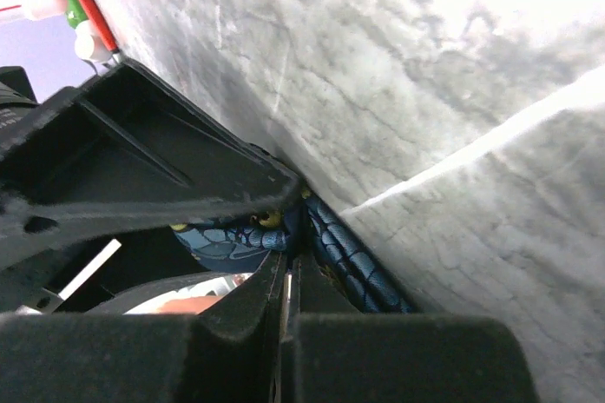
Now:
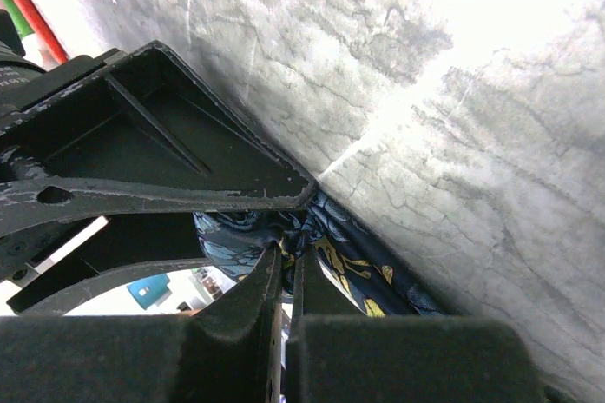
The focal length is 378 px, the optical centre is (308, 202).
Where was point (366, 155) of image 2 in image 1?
[413, 201]
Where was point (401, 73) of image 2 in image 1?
[477, 109]
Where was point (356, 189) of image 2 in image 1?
[396, 234]
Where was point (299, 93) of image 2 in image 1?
[336, 113]
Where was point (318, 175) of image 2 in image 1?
[351, 208]
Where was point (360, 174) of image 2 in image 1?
[403, 219]
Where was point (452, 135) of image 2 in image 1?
[544, 204]
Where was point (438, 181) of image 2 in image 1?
[511, 254]
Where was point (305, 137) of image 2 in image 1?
[339, 164]
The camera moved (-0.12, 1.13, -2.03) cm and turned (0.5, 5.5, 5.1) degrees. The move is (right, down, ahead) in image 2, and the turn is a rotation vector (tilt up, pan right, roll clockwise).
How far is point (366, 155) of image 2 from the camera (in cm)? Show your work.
In image 1: (413, 201)
Lens distortion: small
Corrected for the turn = (413, 201) rotated by (-0.5, -5.5, -5.1) degrees = (375, 197)
Parallax in y = 197 - 155 = 42 px
Pixels from centre = 197 - 202 = -5 px
Depth = (focal length * move down - pixels from centre * move ahead) / parallax = (378 * 1.13 - (-5) * (-2.03)) / 42 = (427.14 - 10.15) / 42 = 416.99 / 42 = 9.9 cm
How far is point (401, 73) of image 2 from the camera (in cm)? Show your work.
In image 1: (477, 109)
Lens distortion: small
Corrected for the turn = (477, 109) rotated by (-0.5, -5.5, -5.1) degrees = (427, 103)
Parallax in y = 103 - 73 = 30 px
Pixels from centre = 103 - 202 = -99 px
Depth = (focal length * move down - pixels from centre * move ahead) / parallax = (378 * 1.13 - (-99) * (-2.03)) / 30 = (427.14 - 200.97) / 30 = 226.17 / 30 = 7.5 cm
